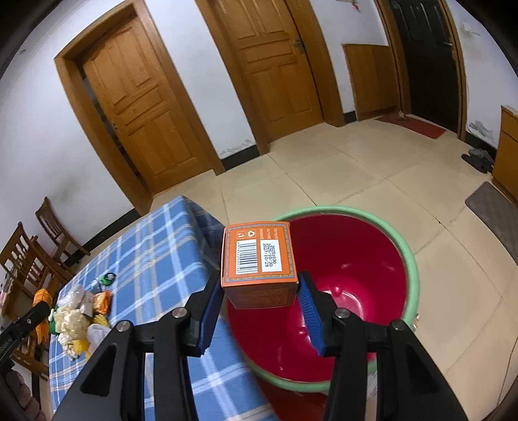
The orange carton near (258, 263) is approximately 4.3 centimetres in width.
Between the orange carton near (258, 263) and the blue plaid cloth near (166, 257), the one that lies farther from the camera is the blue plaid cloth.
